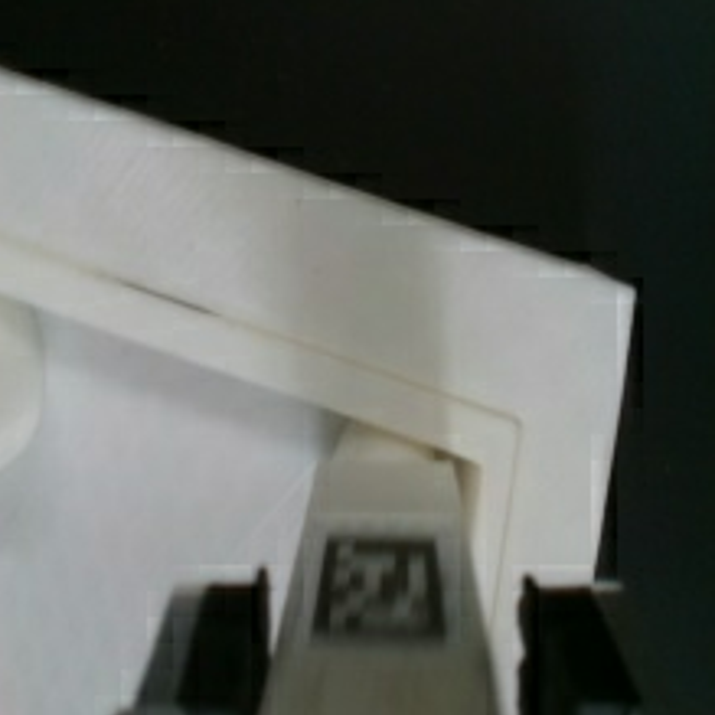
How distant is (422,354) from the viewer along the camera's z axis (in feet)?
0.376

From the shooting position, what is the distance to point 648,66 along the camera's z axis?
130 mm

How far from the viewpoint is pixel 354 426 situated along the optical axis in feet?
0.417

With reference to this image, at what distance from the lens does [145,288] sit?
0.117 meters

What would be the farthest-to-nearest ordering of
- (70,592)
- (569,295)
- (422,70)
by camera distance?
1. (70,592)
2. (422,70)
3. (569,295)

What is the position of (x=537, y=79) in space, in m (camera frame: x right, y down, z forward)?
(0.046, -0.040, 0.132)

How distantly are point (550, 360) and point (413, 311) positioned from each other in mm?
31

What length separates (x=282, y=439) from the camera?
146 mm

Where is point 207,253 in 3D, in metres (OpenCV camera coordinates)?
(-0.033, -0.013, 0.115)

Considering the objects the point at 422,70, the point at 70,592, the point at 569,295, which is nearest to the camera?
the point at 569,295

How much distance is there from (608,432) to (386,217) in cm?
5.6

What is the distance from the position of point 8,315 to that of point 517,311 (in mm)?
128

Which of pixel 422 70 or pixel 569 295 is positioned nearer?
pixel 569 295

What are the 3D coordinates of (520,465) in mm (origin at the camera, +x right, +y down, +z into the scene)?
(37, 14, 116)

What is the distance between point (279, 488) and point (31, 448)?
0.072 metres

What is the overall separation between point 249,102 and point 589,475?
9.9 cm

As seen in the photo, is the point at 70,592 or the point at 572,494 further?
the point at 70,592

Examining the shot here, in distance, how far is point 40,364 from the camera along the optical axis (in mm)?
145

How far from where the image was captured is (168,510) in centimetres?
15.0

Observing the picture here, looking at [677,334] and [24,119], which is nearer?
[24,119]

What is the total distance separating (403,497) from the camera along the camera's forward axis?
9.3 centimetres

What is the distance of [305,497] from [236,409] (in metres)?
0.024

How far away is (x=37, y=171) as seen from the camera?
116mm
